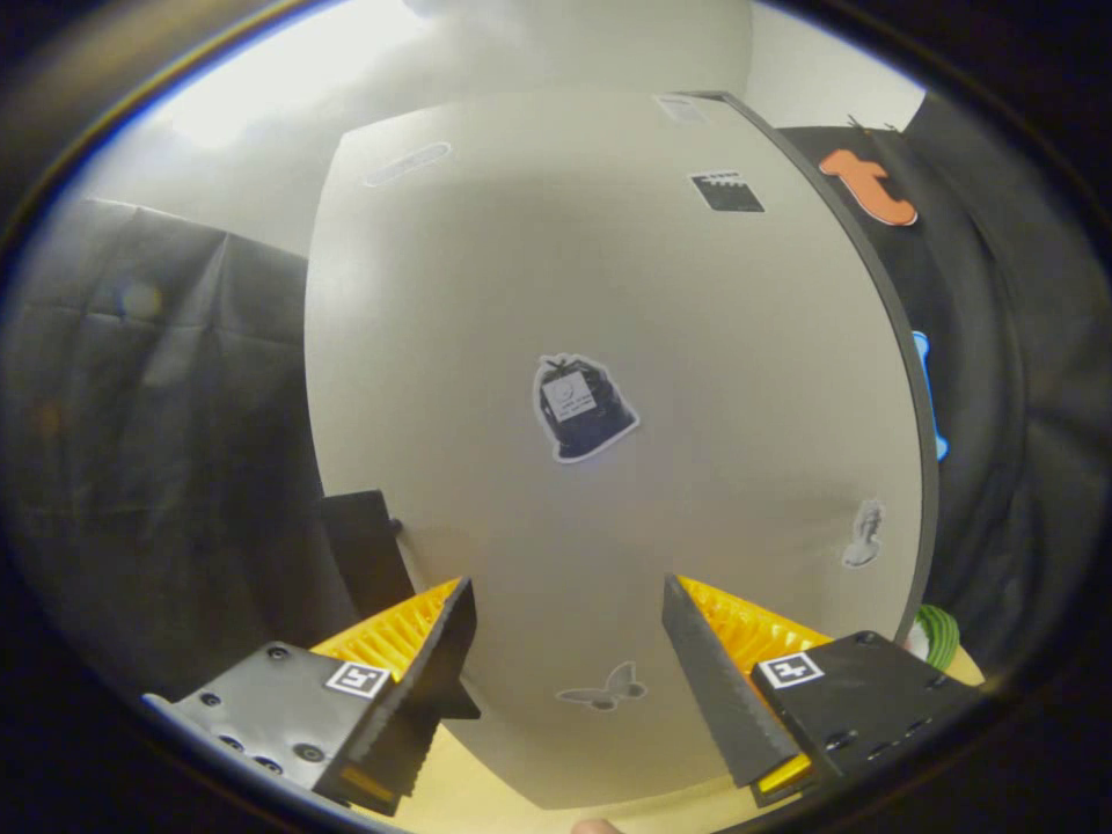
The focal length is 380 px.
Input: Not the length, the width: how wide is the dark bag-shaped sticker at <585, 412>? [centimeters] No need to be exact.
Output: 4 cm
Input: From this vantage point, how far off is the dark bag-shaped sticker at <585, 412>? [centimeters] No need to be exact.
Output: 19 cm
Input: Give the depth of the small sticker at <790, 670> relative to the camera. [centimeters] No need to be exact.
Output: 6 cm
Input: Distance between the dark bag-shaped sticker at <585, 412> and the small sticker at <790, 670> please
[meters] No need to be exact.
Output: 0.16 m
